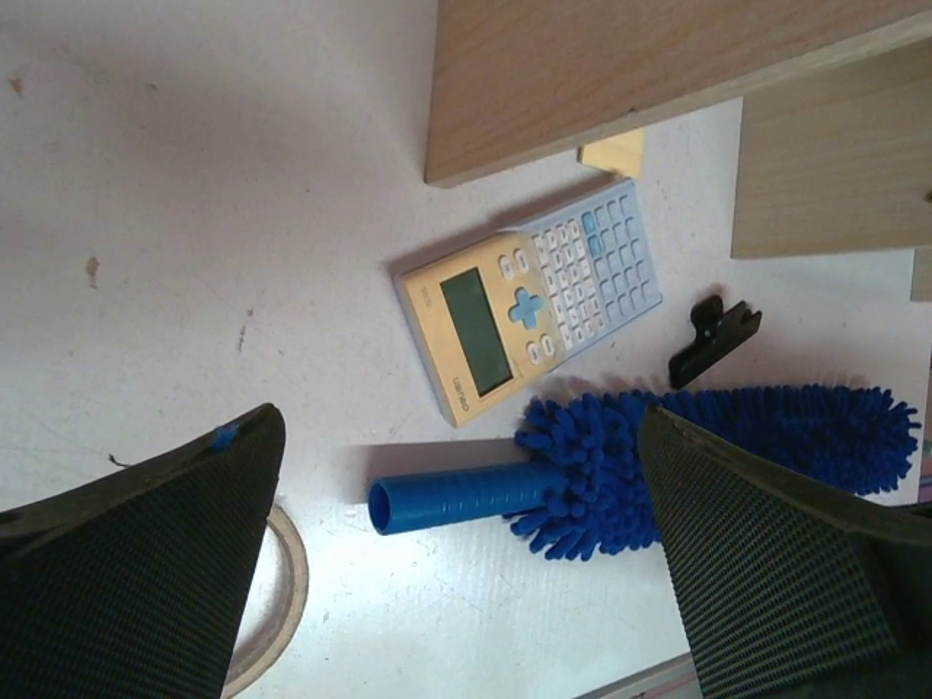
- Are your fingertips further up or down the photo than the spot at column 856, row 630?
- up
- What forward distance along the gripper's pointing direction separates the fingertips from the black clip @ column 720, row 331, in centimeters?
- 17.1 centimeters
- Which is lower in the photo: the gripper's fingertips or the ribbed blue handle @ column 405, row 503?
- the ribbed blue handle @ column 405, row 503
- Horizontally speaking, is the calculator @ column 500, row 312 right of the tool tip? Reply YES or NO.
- YES
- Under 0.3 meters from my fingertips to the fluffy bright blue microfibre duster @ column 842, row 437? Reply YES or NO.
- NO
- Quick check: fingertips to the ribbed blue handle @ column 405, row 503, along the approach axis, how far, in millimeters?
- 24 millimeters
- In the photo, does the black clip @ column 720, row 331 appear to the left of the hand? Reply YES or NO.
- NO
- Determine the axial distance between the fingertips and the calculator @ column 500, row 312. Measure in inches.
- 4.4 inches
